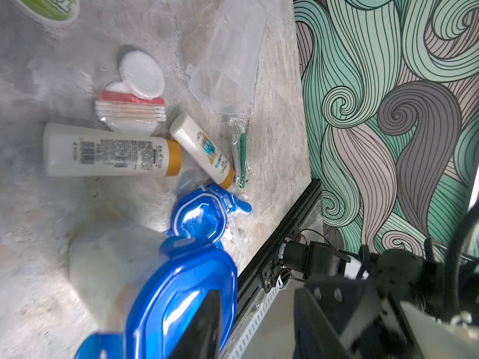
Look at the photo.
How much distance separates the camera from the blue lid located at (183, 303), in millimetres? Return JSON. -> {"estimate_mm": 127}
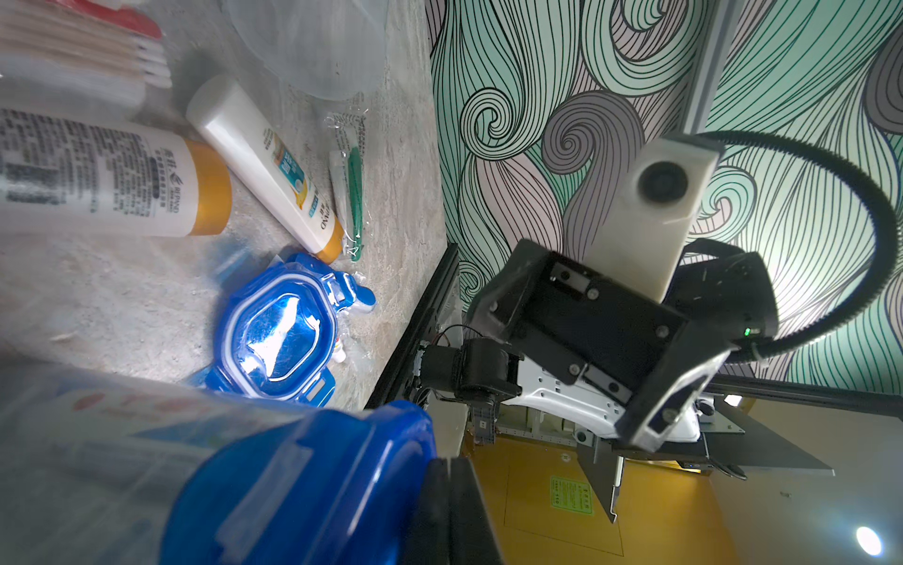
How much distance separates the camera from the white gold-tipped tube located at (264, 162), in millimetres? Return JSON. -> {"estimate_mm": 172}
